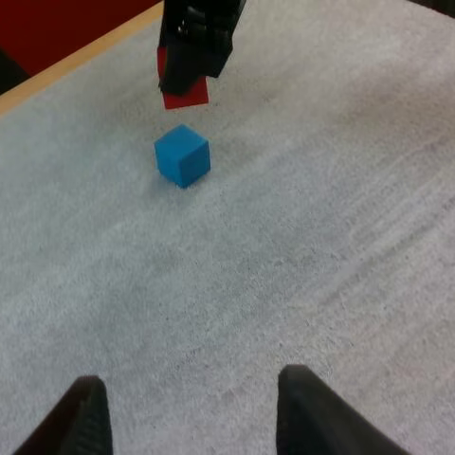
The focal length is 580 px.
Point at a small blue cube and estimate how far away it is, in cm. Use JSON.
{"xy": [182, 156], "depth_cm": 54.3}
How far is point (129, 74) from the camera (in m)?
0.70
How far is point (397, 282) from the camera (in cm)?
47.5
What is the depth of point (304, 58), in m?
0.68
